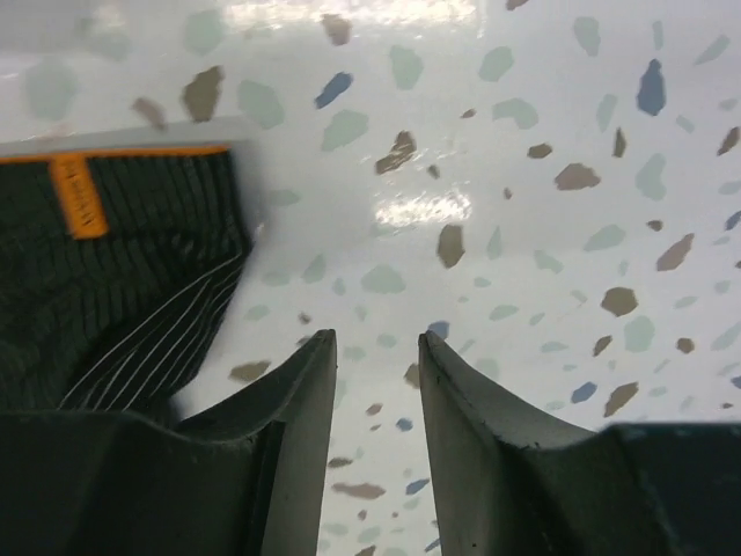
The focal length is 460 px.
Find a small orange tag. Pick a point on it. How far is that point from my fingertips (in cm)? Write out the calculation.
Where the fingertips would meet: at (375, 340), depth ≈ 14.9 cm
Small orange tag: at (78, 196), depth ≈ 15.5 cm
Ahead = object depth - fingertip depth = 15.5 - 14.9 = 0.6 cm
Right of the fingertips ≈ -10.2 cm
Down from the fingertips ≈ -4.8 cm
Total distance = √(ahead² + right² + down²) = √(0.6² + (-10.2)² + (-4.8)²) = 11.3 cm
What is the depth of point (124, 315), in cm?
17.1
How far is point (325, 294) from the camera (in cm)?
20.2
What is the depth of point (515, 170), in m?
0.191
